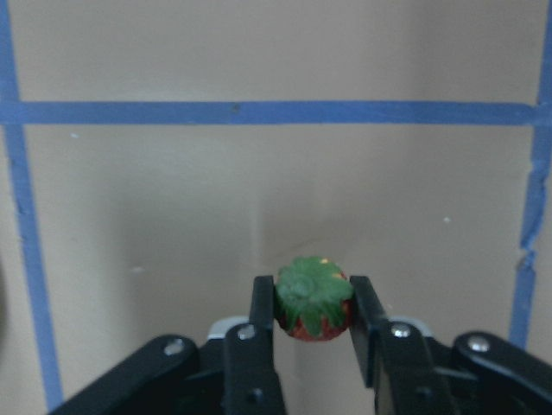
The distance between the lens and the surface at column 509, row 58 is 6.8 in.
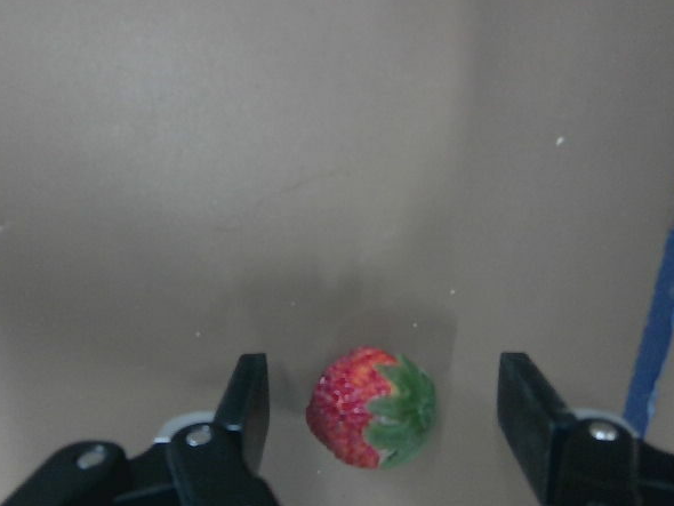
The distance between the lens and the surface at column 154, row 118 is 5.2 in.
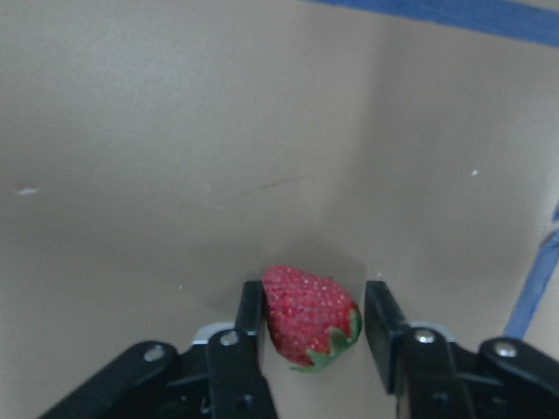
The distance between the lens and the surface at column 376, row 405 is 7.0 in.
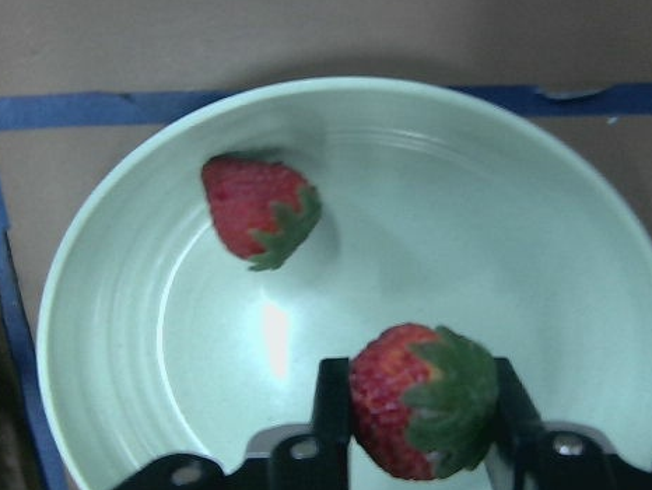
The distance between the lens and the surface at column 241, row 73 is 7.7 in.
